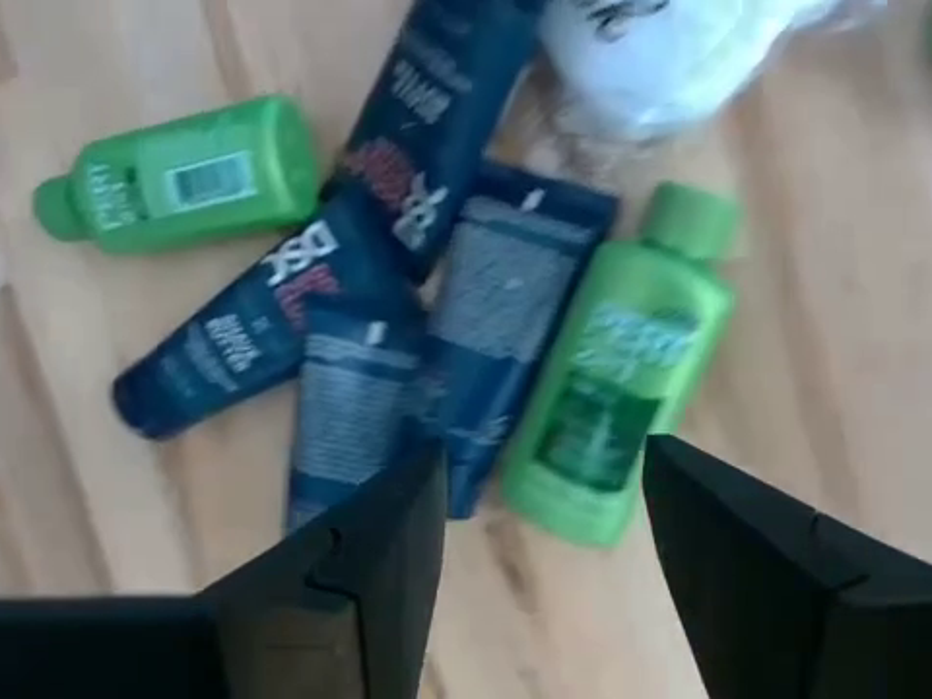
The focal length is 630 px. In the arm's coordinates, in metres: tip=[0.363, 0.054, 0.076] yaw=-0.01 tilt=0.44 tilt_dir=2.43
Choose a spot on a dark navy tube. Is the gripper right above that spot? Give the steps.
Dark navy tube: at (532, 220)
Spot straight below the gripper: (605, 410)
Error right in the image ≈ -0.023 m
Error up in the image ≈ 0.049 m
Image right, in the arm's axes = (cos(yaw), sin(yaw)) = (cos(-0.01), sin(-0.01)) = (1.000, -0.010)
Image up, in the arm's axes = (-sin(yaw), cos(yaw)) = (0.010, 1.000)
Move = error right × image right + error up × image up = -0.023 × (1.000, -0.010) + 0.049 × (0.010, 1.000) = (-0.023, 0.049) m
Target = tip + move = (0.363, 0.054) + (-0.023, 0.049) = (0.340, 0.103) m
Length of the move = √((-0.023)² + 0.049²) = 0.054 m
Lined up (within 0.02 m)? 0.054 ≥ 0.02, so no
